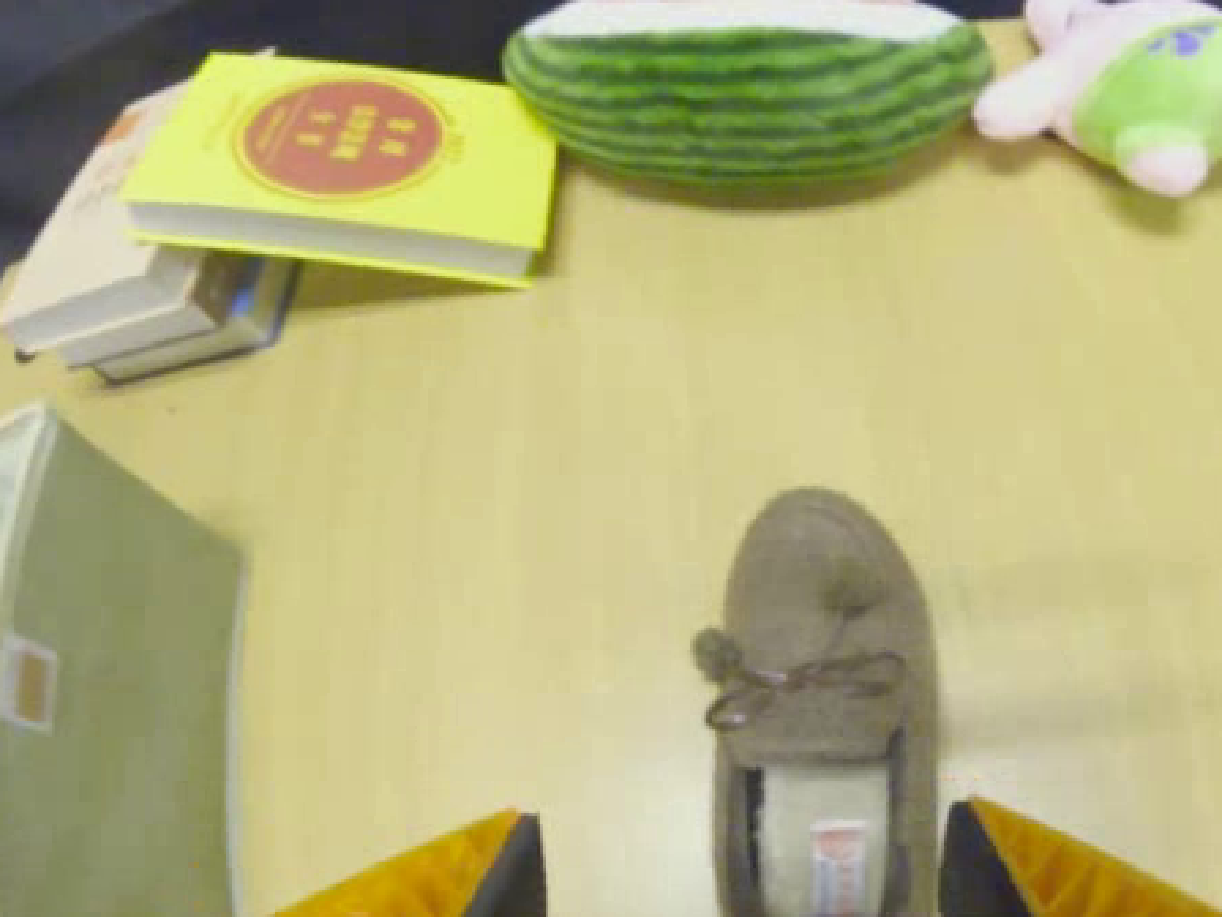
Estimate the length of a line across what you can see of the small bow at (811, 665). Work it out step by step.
True span ≈ 6.7 cm
Edges: (712, 681), (895, 652)
Span in the image = √((895 − 712)² + (681 − 652)²) = 185 px
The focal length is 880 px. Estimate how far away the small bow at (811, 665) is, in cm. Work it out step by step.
Depth = focal length × true span / span in the image = 880 × 6.7 / 185 = 31.9 cm
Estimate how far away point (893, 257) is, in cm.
48.3
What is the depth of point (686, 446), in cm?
43.1
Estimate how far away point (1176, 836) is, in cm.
28.0
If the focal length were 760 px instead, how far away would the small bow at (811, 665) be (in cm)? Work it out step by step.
Depth = focal length × true span / span in the image = 760 × 6.7 / 185 = 27.5 cm
